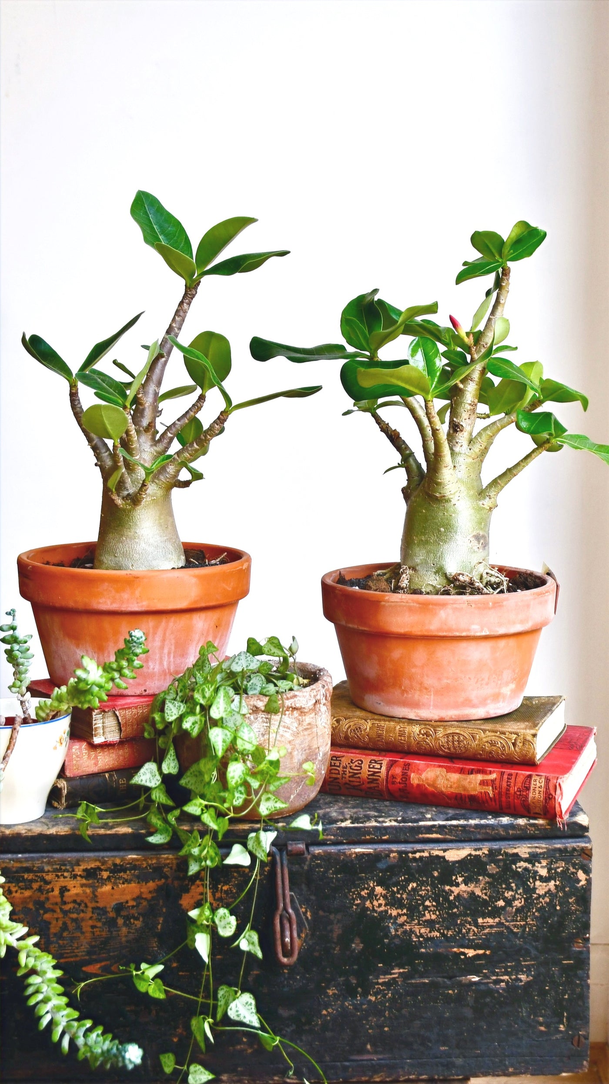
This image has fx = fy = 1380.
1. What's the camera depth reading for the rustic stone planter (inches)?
About 41.1in
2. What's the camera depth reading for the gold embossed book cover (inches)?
About 43.7in
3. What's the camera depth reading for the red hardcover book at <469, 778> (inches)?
About 42.8in
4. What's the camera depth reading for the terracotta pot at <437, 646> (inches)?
About 44.1in
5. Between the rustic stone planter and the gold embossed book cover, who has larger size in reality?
The gold embossed book cover
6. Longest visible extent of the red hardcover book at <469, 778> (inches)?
About 8.3in
